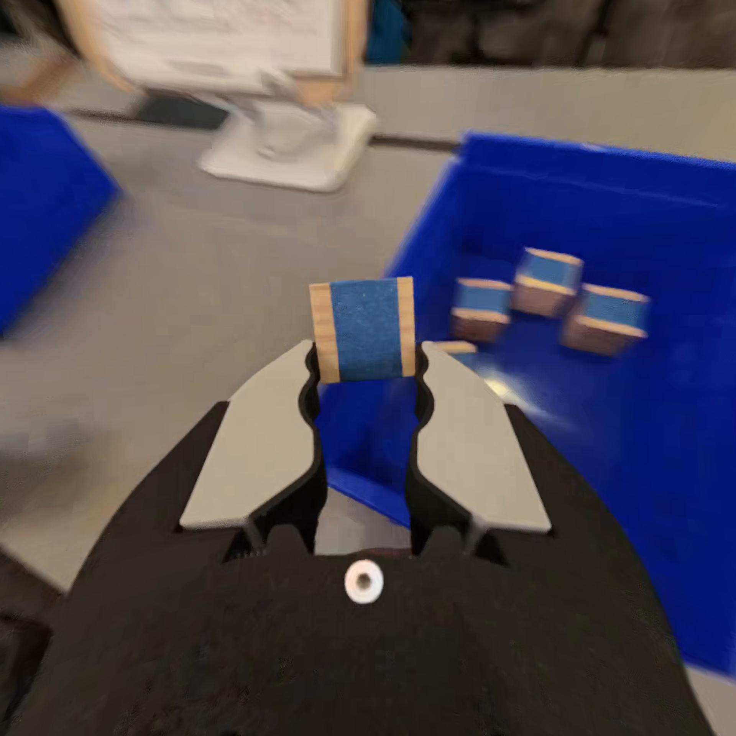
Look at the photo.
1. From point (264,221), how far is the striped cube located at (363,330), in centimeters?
35.5
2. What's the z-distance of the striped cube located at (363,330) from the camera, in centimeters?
12.0
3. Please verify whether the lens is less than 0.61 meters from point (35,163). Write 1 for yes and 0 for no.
1
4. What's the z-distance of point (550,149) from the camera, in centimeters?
23.5
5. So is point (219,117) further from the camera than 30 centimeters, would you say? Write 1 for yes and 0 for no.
1
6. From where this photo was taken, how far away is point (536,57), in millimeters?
1538
